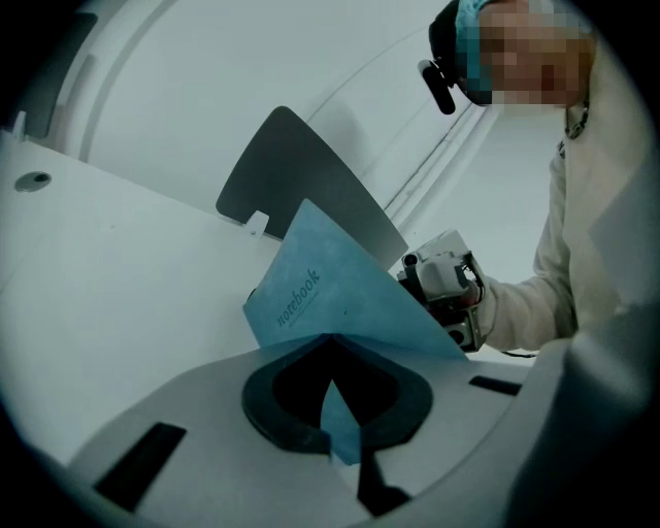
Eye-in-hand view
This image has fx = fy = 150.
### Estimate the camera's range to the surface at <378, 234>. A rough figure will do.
59 cm

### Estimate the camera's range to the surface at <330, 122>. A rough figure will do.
35 cm

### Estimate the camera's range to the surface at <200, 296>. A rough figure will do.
15 cm

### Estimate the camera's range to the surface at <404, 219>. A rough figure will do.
65 cm

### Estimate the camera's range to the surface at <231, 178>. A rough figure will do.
24 cm

